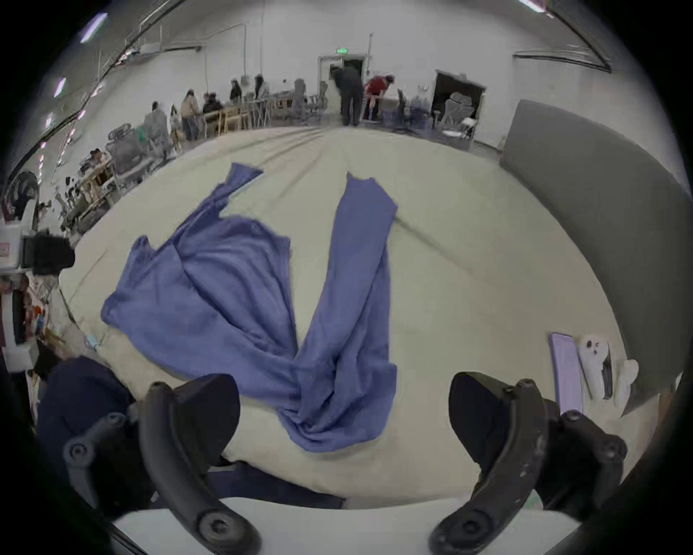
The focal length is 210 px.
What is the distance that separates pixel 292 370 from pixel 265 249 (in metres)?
0.182

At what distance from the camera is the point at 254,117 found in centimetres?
345.1

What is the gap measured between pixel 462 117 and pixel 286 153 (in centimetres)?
357.1

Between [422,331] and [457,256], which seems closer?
[422,331]

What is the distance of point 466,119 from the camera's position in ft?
7.636

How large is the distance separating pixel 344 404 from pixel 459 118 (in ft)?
13.369

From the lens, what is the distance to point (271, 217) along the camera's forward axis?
0.361 metres

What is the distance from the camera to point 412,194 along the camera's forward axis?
44.5cm

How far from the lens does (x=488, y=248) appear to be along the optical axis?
33.9 centimetres

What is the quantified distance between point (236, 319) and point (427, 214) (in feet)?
1.283

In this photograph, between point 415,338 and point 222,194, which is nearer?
point 415,338

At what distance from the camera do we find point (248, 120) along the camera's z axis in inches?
134.60

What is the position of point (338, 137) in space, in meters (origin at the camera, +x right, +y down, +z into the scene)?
(-0.038, -0.661, 0.821)

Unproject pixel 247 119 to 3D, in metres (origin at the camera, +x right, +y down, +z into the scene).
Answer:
(-2.265, -3.627, 3.408)

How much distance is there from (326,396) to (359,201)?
1.125 feet

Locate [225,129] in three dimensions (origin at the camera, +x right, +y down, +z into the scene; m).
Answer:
(-2.918, -3.549, 3.494)

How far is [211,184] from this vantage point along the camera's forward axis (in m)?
0.471

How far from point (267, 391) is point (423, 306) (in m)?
0.211

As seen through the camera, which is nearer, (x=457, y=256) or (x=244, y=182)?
(x=457, y=256)

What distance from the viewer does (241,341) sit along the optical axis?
20.6 centimetres

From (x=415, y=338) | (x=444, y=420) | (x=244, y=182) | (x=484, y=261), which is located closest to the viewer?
(x=444, y=420)

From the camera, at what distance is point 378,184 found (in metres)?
0.452

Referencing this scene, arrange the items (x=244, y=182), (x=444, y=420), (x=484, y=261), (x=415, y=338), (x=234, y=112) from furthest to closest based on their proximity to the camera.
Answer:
(x=234, y=112) > (x=244, y=182) > (x=484, y=261) > (x=415, y=338) > (x=444, y=420)
